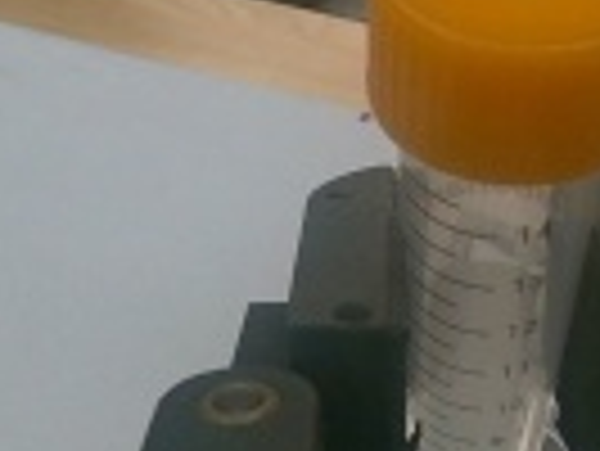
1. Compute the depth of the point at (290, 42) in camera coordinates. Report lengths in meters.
around 0.463 m
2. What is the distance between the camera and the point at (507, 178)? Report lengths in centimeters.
around 6.1 cm
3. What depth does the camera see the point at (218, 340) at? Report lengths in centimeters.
around 28.8 cm
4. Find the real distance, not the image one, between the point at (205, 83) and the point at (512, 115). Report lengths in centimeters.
around 34.7 cm
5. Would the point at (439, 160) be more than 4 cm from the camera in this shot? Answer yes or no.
yes
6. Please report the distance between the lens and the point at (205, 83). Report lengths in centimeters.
around 39.7 cm
